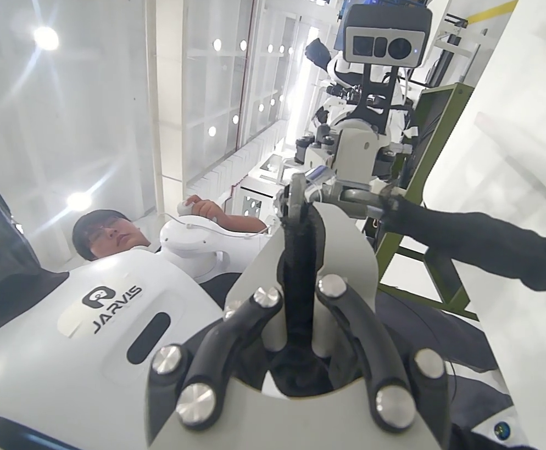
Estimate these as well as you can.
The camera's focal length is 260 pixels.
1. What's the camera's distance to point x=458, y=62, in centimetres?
257.2
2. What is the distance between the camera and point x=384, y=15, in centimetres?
18.9
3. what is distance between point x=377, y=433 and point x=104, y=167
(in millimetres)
4380
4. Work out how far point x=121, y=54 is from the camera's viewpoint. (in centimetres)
339.1
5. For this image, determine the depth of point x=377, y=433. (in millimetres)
49
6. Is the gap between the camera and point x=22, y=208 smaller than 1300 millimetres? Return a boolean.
false
